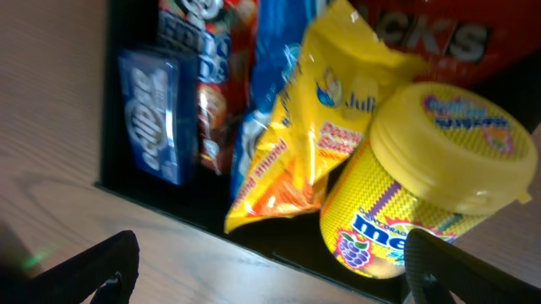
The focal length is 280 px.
Operator: Where in 3D space is the lid, relative to the camera? Use the camera axes x right, y down, z forward and give the answer in millimetres.
Robot: (61, -1, 90)
